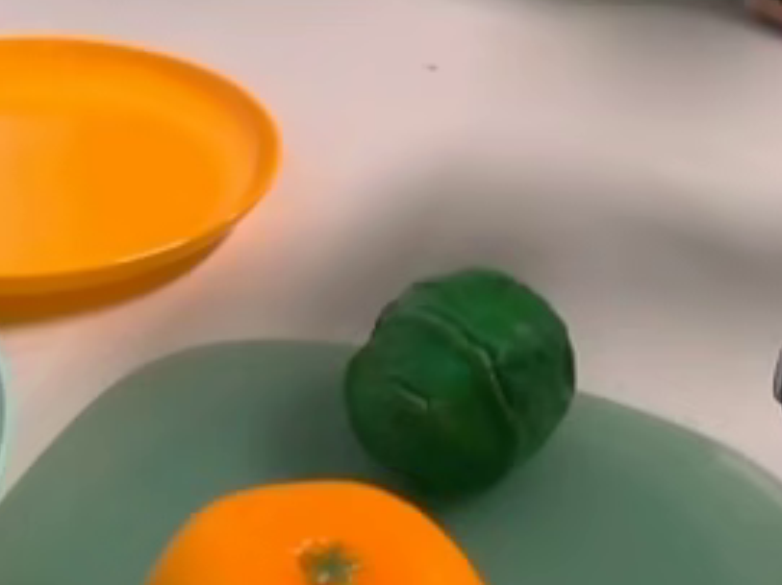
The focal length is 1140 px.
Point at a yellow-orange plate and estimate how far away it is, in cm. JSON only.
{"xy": [4, 165], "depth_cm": 46.0}
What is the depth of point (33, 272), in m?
0.36
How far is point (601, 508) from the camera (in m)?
0.30
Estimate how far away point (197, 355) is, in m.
0.35
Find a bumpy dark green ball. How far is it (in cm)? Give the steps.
Location: (466, 370)
Edges: (378, 461), (541, 298)
Apparent span = √((541 − 378)² + (461 − 298)²) = 231 px
Actual span ≈ 6.0 cm
Depth = focal length × actual span / apparent span = 1140 × 6.0 / 231 = 29.6 cm
